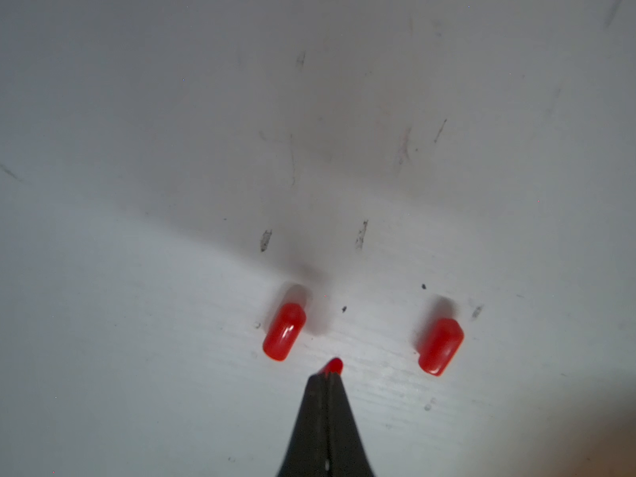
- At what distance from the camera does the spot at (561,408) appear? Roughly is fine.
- 0.13 metres.
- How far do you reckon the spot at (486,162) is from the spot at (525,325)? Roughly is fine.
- 0.07 metres.
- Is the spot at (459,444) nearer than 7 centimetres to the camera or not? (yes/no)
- No.
